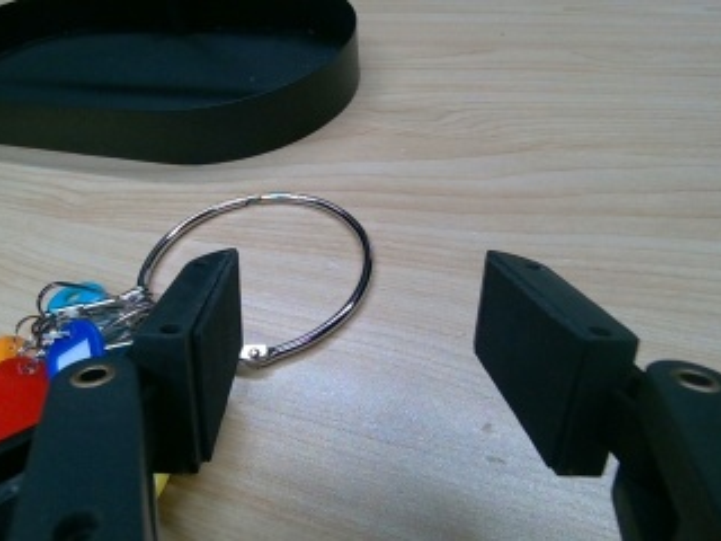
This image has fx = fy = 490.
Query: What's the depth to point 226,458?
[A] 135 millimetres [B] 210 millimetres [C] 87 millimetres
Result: A
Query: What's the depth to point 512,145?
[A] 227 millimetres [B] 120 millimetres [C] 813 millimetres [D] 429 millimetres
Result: A
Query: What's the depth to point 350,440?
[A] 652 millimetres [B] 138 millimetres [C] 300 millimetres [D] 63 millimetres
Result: B
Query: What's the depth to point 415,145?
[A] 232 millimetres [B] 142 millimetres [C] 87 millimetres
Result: A
